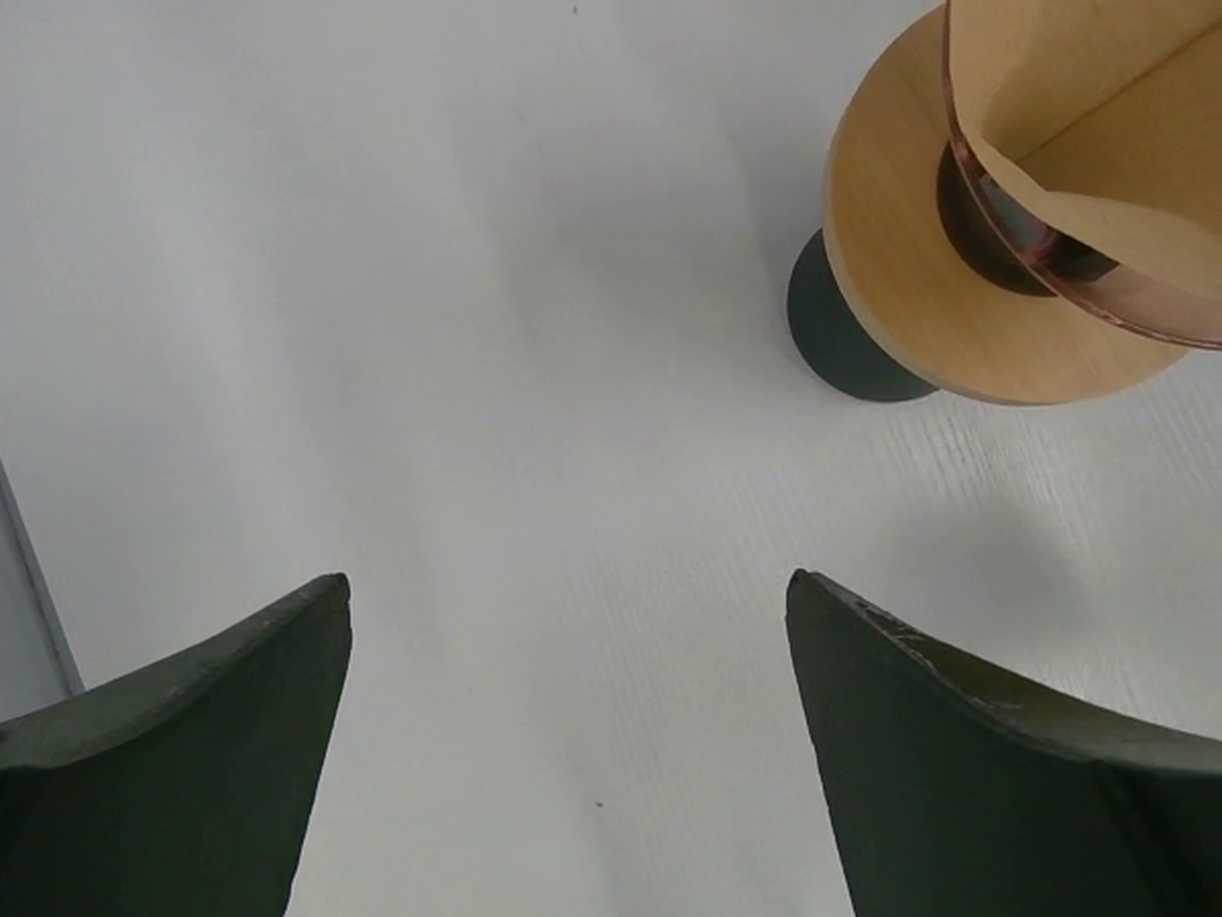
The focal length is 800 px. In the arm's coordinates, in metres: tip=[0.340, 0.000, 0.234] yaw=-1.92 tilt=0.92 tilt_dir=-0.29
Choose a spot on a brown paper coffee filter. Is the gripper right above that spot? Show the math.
Brown paper coffee filter: at (1088, 100)
Spot straight below the gripper: (611, 551)
Error right in the image ≈ 0.132 m
Error up in the image ≈ 0.122 m
Image right, in the arm's axes = (cos(yaw), sin(yaw)) = (cos(-1.92), sin(-1.92)) = (-0.342, -0.940)
Image up, in the arm's axes = (-sin(yaw), cos(yaw)) = (0.940, -0.342)
Move = error right · image right + error up · image up = 0.132 · (-0.342, -0.940) + 0.122 · (0.940, -0.342) = (0.070, -0.166) m
New position = tip + move = (0.340, 0.000) + (0.070, -0.166) = (0.410, -0.166) m
Length of the move = √(0.070² + (-0.166)²) = 0.180 m
Lined up (within 0.02 m)? 0.180 ≥ 0.02, so no
